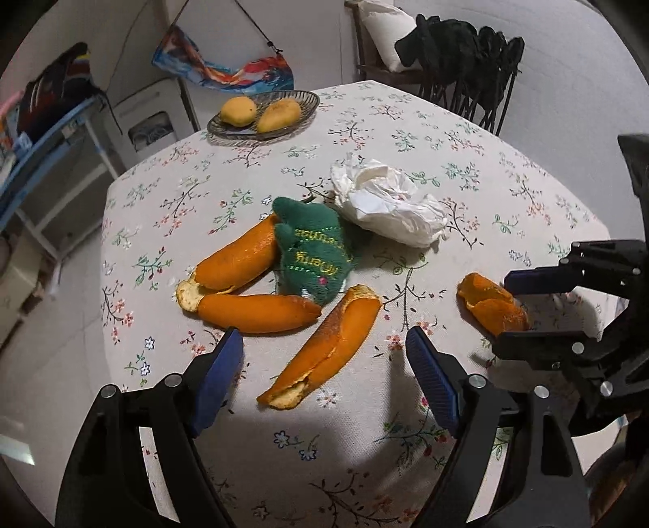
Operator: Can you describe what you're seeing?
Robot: I see a table with a floral cloth holding orange-coloured peels, a green fabric item with yellow stitched lettering, a crumpled white wad and a dish of yellow fruit, with my black gripper jaws in the foreground.
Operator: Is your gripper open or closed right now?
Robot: My gripper is open, with its two jaws spread apart.
Operator: What is the depth separation between the crumpled white plastic bag at (390,203) and the surface at (168,147), the farther of the two? Measure in meters.
Robot: 0.157 m.
Operator: How far back from the lens is the long peel at (345,325)? Measure in meters.
Robot: 0.118 m.
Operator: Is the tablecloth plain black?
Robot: No, it's white with a floral print.
Operator: Looking at this photo, what's the depth of the flowered tablecloth at (467,134)? Measure in meters.
Robot: 0.259 m.
